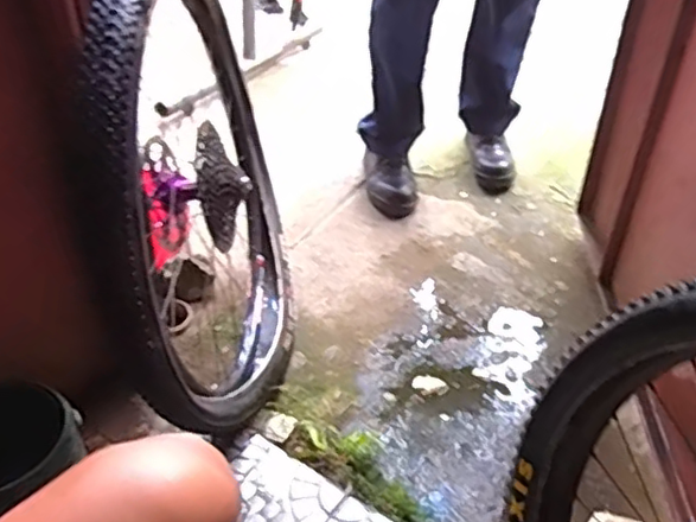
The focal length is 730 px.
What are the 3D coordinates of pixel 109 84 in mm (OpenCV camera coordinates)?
(-243, -180, 761)

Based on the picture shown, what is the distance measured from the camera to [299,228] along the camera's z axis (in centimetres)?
152.8

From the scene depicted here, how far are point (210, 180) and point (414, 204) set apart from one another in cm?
65.1

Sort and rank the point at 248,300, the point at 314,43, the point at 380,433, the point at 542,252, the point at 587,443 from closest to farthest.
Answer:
the point at 587,443 → the point at 380,433 → the point at 248,300 → the point at 542,252 → the point at 314,43

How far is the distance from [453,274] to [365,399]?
0.371m

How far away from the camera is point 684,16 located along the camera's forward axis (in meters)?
1.035

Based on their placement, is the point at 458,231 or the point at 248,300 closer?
the point at 248,300

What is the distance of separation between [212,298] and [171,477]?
851mm

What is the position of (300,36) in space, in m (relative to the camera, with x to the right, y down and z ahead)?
(-0.141, -0.675, 2.204)

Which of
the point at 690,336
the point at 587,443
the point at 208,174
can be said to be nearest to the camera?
the point at 690,336

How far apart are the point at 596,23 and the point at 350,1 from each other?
881 millimetres

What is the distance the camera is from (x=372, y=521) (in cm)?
97.5

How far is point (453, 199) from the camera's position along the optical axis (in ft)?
5.332

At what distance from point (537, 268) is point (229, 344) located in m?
0.635

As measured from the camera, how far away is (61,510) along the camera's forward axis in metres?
0.459

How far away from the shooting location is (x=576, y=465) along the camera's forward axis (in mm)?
734

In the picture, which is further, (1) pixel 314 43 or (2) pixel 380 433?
(1) pixel 314 43

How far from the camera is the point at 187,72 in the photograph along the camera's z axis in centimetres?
184.8

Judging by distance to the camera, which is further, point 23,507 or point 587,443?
point 587,443

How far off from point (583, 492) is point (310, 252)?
708 mm

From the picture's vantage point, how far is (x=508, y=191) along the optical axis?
165.7 centimetres

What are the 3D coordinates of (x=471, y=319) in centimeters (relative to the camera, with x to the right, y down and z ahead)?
(23.2, 11.0, 134.9)

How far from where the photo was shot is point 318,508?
98.9cm
